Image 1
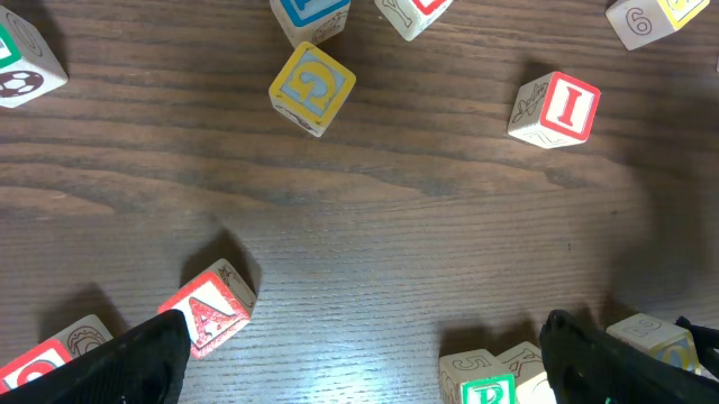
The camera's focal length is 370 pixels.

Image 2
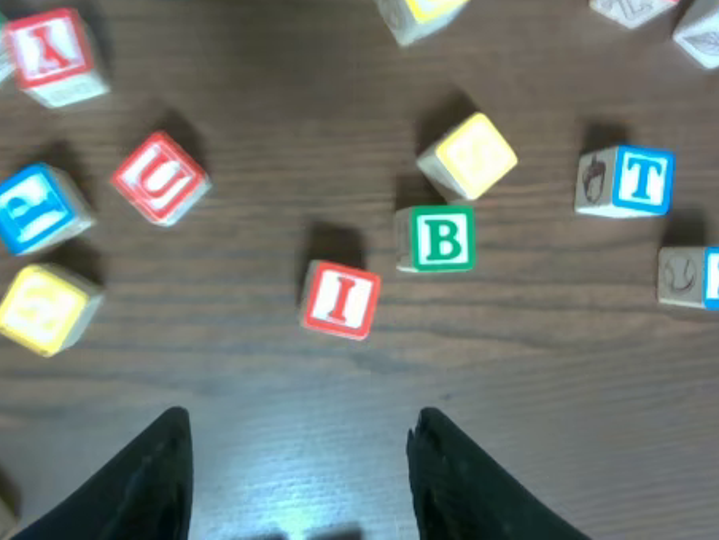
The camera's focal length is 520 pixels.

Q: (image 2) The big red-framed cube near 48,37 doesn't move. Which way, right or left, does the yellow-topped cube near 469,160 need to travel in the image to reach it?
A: left
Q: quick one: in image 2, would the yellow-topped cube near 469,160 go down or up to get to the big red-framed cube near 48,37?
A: up
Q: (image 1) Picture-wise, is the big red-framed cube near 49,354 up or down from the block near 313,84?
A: down
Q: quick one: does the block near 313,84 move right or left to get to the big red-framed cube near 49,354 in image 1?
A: left
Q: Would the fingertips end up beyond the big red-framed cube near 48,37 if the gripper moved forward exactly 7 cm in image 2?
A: nope
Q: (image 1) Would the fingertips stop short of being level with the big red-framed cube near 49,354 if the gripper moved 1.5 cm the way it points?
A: yep
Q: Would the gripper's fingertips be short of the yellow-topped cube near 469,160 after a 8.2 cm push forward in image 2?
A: yep
